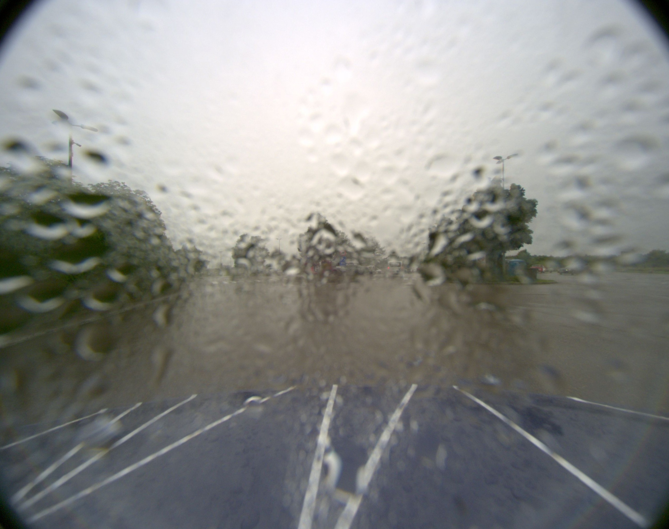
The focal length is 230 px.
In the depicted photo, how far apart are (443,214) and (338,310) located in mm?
23834

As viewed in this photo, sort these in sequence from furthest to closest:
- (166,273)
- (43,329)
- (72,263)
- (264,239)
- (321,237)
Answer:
(264,239)
(321,237)
(166,273)
(72,263)
(43,329)

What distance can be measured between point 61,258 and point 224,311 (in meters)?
5.36

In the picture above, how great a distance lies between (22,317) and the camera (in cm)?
647

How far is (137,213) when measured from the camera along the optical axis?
20117 millimetres

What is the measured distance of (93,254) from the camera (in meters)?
8.92

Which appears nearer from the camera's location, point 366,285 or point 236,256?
point 366,285

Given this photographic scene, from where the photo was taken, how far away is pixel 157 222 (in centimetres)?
2240

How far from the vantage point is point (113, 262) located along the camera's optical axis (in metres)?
10.1

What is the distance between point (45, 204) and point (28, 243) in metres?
5.33

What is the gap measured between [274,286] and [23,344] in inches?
541

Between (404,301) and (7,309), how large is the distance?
12279mm

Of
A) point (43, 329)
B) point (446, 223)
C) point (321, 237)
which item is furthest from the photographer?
point (446, 223)

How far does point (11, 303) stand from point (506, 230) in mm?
22288

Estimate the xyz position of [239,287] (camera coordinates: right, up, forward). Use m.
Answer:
(-7.37, -1.59, 18.00)

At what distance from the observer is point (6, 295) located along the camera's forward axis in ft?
19.8

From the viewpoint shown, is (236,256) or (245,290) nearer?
(245,290)

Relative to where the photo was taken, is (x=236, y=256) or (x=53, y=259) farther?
(x=236, y=256)

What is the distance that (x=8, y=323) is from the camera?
613cm

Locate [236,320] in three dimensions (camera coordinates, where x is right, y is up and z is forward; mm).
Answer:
(-3107, -1662, 7369)

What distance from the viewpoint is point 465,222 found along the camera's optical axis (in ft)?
57.6

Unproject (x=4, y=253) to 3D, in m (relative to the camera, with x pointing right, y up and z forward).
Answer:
(-8.51, 0.36, 6.04)

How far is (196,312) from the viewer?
8.76 m
